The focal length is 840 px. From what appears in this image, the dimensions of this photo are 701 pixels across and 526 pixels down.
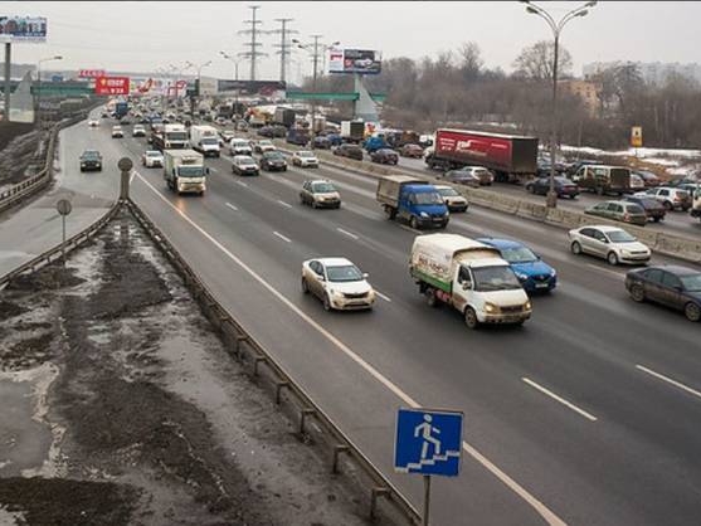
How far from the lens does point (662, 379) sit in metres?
16.5

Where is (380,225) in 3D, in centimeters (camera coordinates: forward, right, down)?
(3813, 138, -169)

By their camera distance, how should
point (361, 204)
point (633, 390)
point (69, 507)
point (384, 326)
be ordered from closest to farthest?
1. point (69, 507)
2. point (633, 390)
3. point (384, 326)
4. point (361, 204)

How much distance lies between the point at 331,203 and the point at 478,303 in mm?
23771

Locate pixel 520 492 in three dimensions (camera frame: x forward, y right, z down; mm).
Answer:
(11489, 2350, 3177)

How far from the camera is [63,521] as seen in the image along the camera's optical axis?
10.7m

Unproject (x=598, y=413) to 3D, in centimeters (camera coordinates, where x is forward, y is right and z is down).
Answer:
(1454, 436, 264)

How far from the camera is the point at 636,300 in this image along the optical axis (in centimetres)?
2384

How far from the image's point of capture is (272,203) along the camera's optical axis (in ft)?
150

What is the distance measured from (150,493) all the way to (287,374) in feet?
17.8

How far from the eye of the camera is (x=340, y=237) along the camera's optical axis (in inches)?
1362

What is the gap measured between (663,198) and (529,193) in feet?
30.2

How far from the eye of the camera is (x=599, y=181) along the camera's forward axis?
52.8 metres

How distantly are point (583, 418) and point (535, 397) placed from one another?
1327mm

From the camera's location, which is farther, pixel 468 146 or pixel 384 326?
pixel 468 146

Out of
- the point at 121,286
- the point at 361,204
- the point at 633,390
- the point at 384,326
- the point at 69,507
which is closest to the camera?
the point at 69,507

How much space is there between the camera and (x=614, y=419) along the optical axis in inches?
561

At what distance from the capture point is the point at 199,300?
924 inches

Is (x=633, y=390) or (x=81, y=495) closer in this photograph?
(x=81, y=495)

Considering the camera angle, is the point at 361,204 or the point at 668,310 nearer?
the point at 668,310

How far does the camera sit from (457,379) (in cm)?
1656

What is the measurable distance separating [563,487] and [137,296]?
52.1 feet

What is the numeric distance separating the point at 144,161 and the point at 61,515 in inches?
2374
